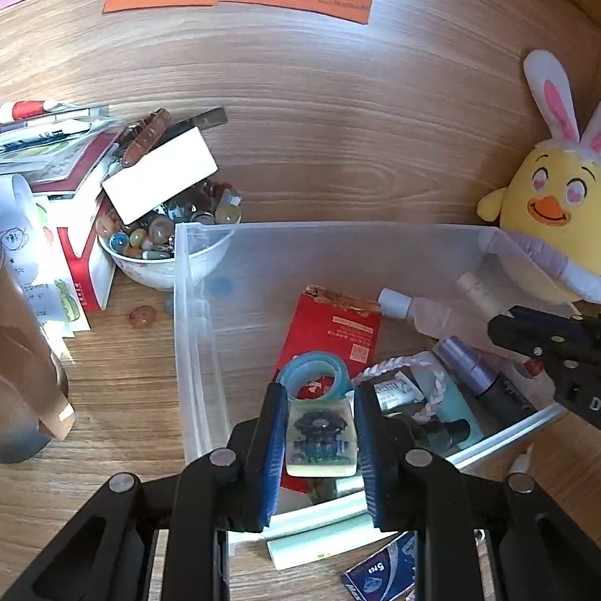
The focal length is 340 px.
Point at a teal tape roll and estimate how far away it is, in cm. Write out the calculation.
Location: (311, 366)
Edge pixels: (277, 376), (348, 374)
Apparent size = sqrt((348 - 277)^2 + (376 - 374)^2) = 71 px
Real size ≈ 3.7 cm
Depth = focal length * real size / apparent size = 340 * 3.7 / 71 = 17.7 cm
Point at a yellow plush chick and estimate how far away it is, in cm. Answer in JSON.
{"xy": [565, 199], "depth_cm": 25.2}
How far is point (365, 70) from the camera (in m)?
0.235
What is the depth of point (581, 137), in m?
0.259
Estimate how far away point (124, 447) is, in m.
0.155
